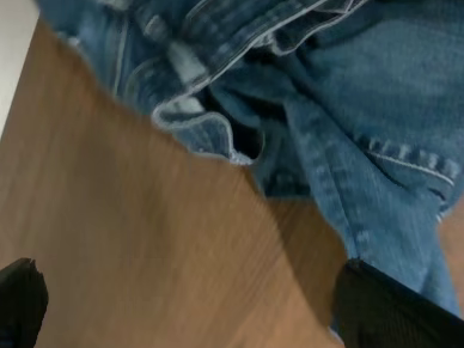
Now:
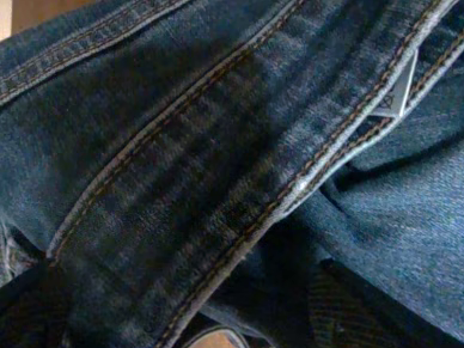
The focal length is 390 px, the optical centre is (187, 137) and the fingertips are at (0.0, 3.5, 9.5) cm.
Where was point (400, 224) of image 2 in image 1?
[333, 66]
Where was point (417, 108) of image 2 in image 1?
[353, 13]
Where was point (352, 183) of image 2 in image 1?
[314, 48]
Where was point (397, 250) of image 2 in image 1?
[329, 81]
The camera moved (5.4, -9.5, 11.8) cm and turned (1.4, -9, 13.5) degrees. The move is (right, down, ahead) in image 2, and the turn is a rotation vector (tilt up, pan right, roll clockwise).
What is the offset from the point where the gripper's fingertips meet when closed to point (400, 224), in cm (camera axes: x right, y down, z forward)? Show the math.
In image 1: (333, 66)
Lens distortion: small
Corrected for the turn = (333, 66) rotated by (-1.4, 9, -13.5) degrees = (385, 29)
Parallax in y = 29 - 224 = -195 px
Pixels from centre = 29 - 137 = -108 px
Depth = (focal length * move down - pixels from centre * move ahead) / parallax = (390 * (-9.5) - (-108) * 11.8) / (-195) = (-3705 - (-1274.4)) / (-195) = -2430.6 / (-195) = 12.5 cm
Right of the camera = (x - centre x) * depth / focal length = (400 - 187) * 12.5 / 390 = 6.8 cm
Down from the camera = (y - centre y) * depth / focal length = (224 - 137) * 12.5 / 390 = 2.8 cm
From the fingertips = (right, down, depth) - fingertips = (6.8, 2.8, 12.5) - (0.0, 3.5, 9.5) = (6.8, -0.7, 3.0) cm
If I closed now, would that point be between the fingertips? no
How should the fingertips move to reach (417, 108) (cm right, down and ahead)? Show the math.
In image 1: (353, 13)
Lens distortion: small
Corrected for the turn = (353, 13) rotated by (-1.4, 9, -13.5) degrees = (392, -31)
Parallax in y = -31 - 108 = -139 px
Pixels from centre = -31 - 137 = -168 px
Depth = (focal length * move down - pixels from centre * move ahead) / parallax = (390 * (-9.5) - (-168) * 11.8) / (-139) = (-3705 - (-1982.4)) / (-139) = -1722.6 / (-139) = 12.4 cm
Right of the camera = (x - centre x) * depth / focal length = (417 - 187) * 12.4 / 390 = 7.3 cm
Down from the camera = (y - centre y) * depth / focal length = (108 - 137) * 12.4 / 390 = -0.9 cm
From the fingertips = (right, down, depth) - fingertips = (7.3, -0.9, 12.4) - (0.0, 3.5, 9.5) = (7.3, -4.4, 2.9) cm
If I closed now, would that point be between the fingertips? no
